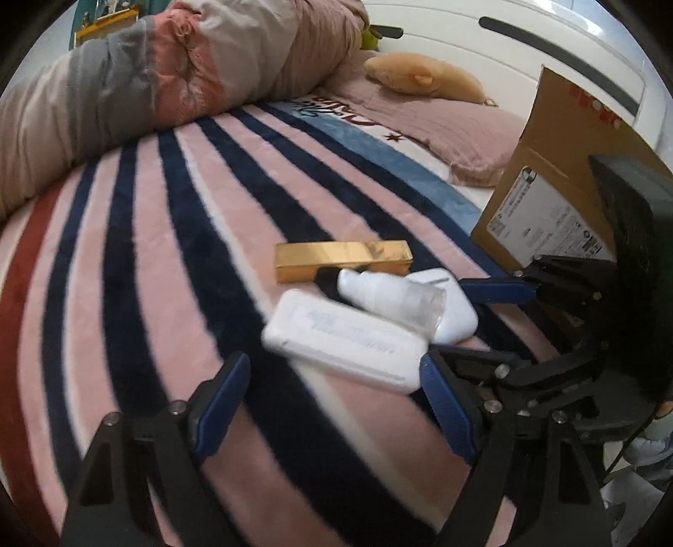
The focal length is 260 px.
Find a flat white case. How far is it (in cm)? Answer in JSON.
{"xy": [344, 346], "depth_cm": 12.1}
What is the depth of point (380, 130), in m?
0.370
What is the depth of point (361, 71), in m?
0.442
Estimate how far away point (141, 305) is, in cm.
12.3
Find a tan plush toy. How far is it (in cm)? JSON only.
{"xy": [421, 75], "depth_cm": 31.6}
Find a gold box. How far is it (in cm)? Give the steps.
Location: (341, 259)
Opposite edges: (274, 264), (412, 256)
Apparent size = √((412 − 274)² + (264 − 256)²) = 138 px
Real size ≈ 8.8 cm
Distance = focal length × real size / apparent size = 260 × 8.8 / 138 = 16.6 cm
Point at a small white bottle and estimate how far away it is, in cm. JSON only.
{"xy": [388, 295], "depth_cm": 13.8}
